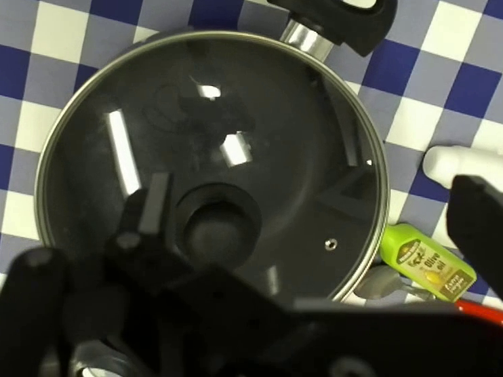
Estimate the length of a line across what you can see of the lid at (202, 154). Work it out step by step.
Real span ≈ 23.3 cm
Edges: (56, 124), (387, 193)
Span in the image = √((387 − 56)² + (193 − 124)²) = 338 px
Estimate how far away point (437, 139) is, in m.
0.461
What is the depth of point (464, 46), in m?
0.437
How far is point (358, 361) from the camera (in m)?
0.074
